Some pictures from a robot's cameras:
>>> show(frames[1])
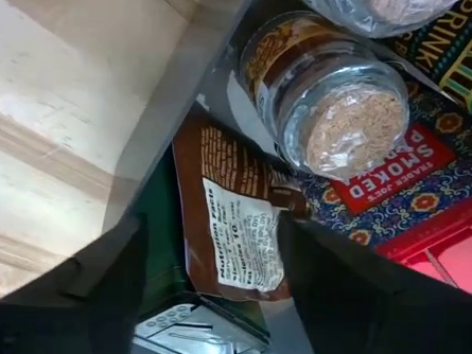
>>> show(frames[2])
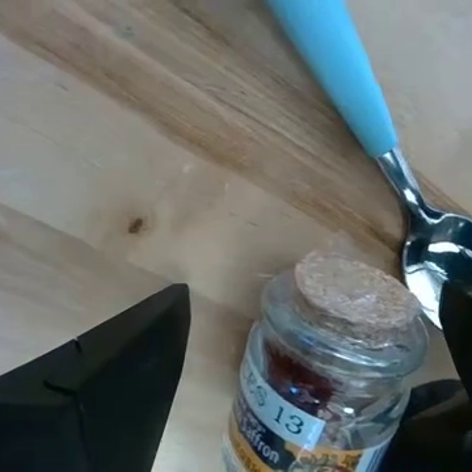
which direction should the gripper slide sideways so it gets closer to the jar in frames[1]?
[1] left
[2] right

[2]

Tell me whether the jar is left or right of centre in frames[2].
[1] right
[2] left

[1]

